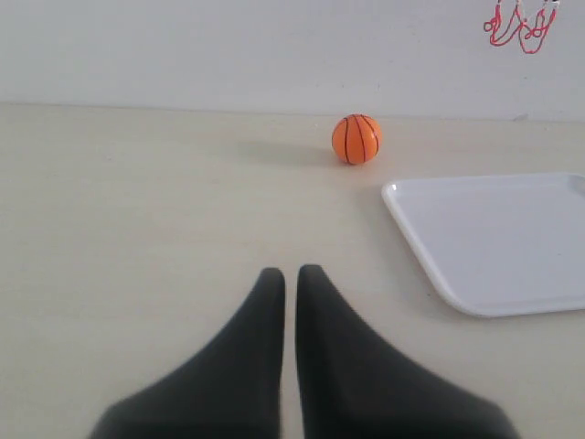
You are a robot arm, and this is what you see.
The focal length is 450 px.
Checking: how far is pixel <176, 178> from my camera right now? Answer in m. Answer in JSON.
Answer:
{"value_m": 0.523}
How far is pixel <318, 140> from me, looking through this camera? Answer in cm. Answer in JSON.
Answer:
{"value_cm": 63.0}
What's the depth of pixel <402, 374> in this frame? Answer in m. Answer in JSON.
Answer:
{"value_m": 0.070}
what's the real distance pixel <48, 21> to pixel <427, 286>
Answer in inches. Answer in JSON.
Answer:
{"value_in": 23.3}
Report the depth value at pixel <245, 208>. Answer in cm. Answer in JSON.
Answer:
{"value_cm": 47.5}
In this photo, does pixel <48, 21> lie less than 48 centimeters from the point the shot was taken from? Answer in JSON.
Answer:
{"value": false}
